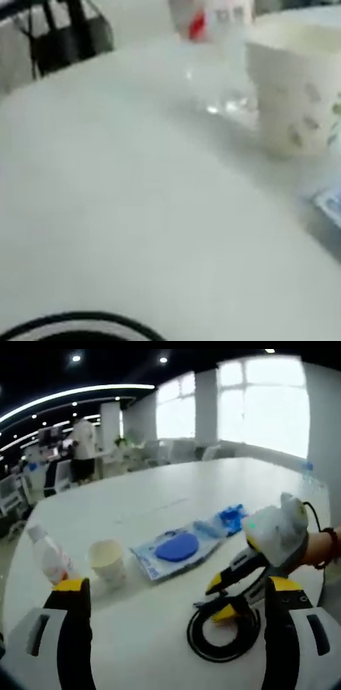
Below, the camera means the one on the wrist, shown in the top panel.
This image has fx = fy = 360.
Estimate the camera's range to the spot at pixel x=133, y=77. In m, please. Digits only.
0.412
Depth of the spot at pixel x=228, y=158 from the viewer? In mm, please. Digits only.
243
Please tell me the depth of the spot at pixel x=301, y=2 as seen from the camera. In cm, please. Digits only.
302.2
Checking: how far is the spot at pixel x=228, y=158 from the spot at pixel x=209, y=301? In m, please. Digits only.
0.114
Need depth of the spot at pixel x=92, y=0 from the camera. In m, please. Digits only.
1.777
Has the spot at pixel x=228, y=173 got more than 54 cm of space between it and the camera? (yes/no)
No.
